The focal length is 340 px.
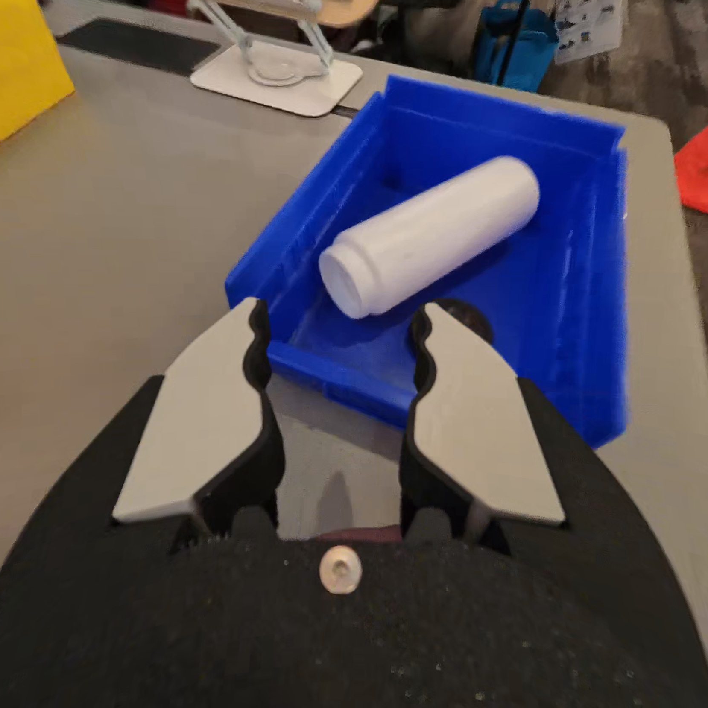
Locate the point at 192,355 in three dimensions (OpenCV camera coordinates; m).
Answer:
(-0.045, 0.000, 0.094)

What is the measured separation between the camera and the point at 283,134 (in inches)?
16.83

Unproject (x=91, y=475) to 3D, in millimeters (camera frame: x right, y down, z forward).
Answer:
(-50, 23, 65)

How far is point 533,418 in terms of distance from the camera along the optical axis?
0.265 feet

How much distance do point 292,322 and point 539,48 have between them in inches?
80.04

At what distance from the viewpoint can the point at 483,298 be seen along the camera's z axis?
0.318 m

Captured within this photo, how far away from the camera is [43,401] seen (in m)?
0.256

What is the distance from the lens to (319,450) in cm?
25.1

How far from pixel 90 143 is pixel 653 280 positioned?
65.2 centimetres

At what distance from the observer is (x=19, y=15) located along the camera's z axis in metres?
0.357

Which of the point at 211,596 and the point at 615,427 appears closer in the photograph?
the point at 211,596

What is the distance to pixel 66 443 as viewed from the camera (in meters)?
0.244

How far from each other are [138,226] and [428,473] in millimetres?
393

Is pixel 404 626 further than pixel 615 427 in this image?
No

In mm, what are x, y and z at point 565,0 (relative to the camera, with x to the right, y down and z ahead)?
(1018, -1714, 1577)

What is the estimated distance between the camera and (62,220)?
1.114ft

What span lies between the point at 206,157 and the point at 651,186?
1.766 ft

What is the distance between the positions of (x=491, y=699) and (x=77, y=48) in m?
0.843

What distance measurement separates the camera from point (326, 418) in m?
0.262

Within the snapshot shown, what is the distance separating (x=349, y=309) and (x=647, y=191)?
405 millimetres
